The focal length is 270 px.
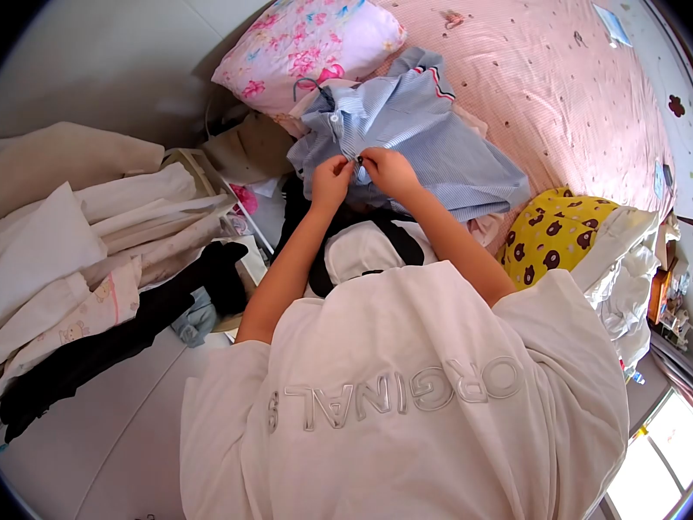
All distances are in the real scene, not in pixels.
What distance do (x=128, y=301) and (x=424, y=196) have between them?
437mm

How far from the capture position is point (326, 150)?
1.688 ft

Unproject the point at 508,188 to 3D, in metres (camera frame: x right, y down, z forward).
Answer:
(0.334, -0.153, 0.465)

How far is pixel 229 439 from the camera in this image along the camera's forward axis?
0.515 feet

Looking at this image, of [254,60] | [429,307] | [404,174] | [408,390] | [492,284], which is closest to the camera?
[408,390]

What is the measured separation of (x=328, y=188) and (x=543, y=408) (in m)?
0.384

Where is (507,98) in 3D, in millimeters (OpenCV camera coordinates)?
(460, -477, 559)

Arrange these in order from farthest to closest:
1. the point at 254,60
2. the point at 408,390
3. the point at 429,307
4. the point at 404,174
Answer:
the point at 254,60 → the point at 404,174 → the point at 429,307 → the point at 408,390

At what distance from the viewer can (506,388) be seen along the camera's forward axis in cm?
13.5

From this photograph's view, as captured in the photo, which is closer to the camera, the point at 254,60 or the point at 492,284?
the point at 492,284

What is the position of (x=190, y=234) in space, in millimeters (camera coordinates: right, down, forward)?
(-330, -56, 490)

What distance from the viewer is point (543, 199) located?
1.944 ft

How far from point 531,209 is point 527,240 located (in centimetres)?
12.1

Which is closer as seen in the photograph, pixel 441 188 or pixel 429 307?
pixel 429 307

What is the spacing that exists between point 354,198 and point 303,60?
0.376 m

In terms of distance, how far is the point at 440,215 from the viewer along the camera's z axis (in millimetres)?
370

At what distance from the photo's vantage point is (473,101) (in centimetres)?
56.7

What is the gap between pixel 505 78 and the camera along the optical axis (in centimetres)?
54.3

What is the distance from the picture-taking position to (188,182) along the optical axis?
21.23 inches

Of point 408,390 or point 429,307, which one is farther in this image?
point 429,307

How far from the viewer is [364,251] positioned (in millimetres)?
355

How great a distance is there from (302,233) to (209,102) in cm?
74.7

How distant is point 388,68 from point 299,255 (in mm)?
547
